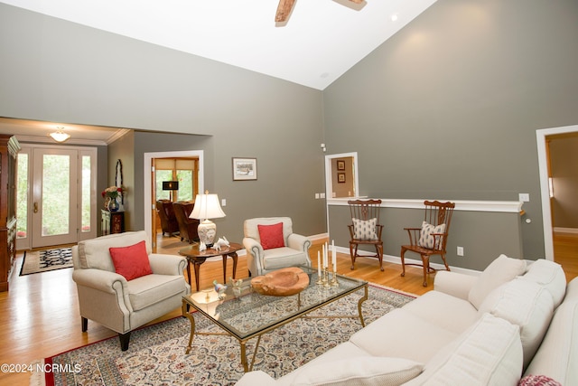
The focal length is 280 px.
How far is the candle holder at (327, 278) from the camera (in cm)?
277.6
